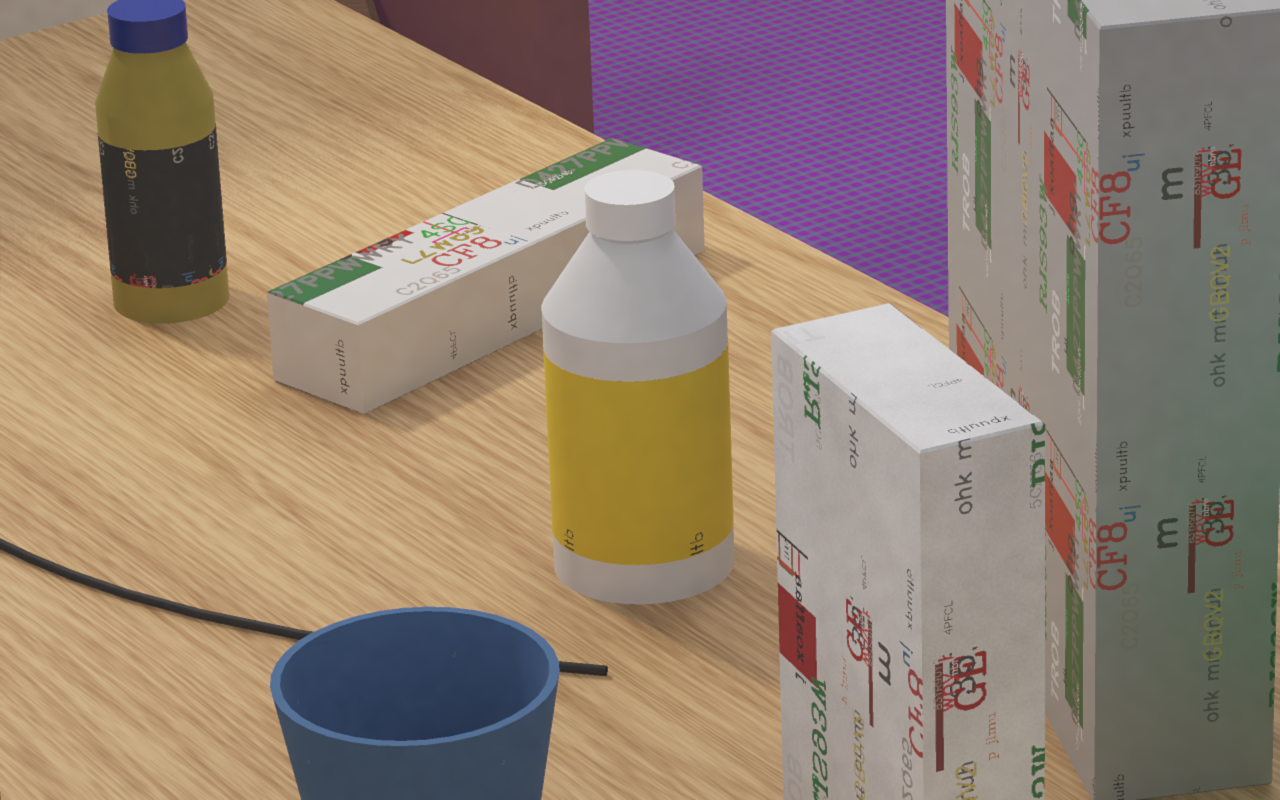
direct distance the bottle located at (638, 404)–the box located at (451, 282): 0.21 m
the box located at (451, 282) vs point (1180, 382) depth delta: 0.35 m
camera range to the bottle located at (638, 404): 1.55 m
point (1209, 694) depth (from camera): 1.44 m
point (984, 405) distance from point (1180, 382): 0.11 m
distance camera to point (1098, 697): 1.43 m
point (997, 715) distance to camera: 1.32 m
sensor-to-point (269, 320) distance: 1.74 m
